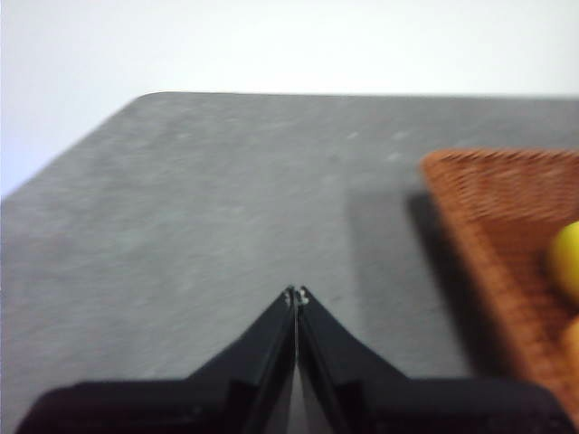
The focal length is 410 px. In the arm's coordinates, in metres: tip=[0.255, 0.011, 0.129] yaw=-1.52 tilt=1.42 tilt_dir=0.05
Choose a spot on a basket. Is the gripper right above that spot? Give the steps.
Basket: at (493, 226)
Spot straight below the gripper: below the picture
Error right in the picture ≈ 0.180 m
Error up in the picture ≈ 0.215 m
Picture right, in the arm's axes = (cos(yaw), sin(yaw)) = (cos(-1.52), sin(-1.52)) = (0.051, -0.999)
Picture up, in the arm's axes = (-sin(yaw), cos(yaw)) = (0.999, 0.051)
Move = error right × picture right + error up × picture up = 0.180 × (0.051, -0.999) + 0.215 × (0.999, 0.051) = (0.224, -0.169) m
Goal = tip + move = (0.255, 0.011) + (0.224, -0.169) = (0.479, -0.158) m
Length of the move = √(0.224² + (-0.169)²) = 0.281 m
Lined up (within 0.02 m)? 0.281 ≥ 0.02, so no
